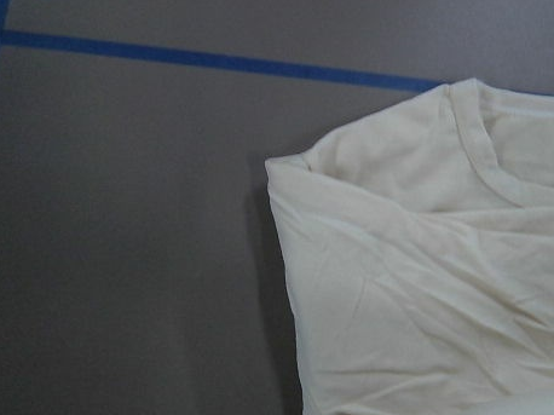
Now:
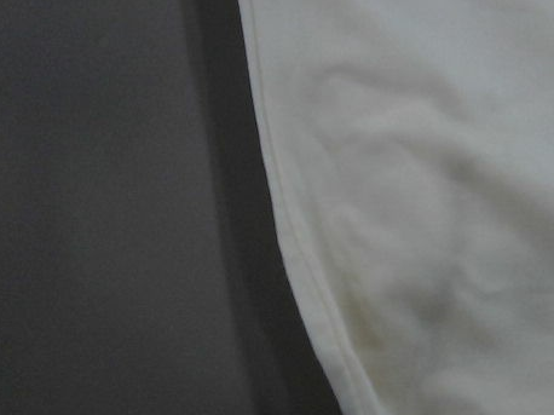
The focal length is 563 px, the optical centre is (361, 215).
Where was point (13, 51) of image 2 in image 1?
[150, 271]
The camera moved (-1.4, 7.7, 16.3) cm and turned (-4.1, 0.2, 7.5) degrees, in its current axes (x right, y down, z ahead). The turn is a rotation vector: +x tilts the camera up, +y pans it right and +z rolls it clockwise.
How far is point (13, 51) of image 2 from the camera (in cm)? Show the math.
In image 1: (150, 271)
Lens distortion: small
Without the rotation = (150, 271) rotated by (4.1, -0.2, -7.5) degrees = (156, 258)
Disparity in y = 258 - 51 = 207 px
Pixels from centre = 258 - 215 = 43 px
Depth = (focal length × move down - pixels from centre × move ahead) / disparity = (563 × 7.7 - 43 × 16.3) / 207 = (4335.1 - 700.9) / 207 = 3634.2 / 207 = 17.6 cm
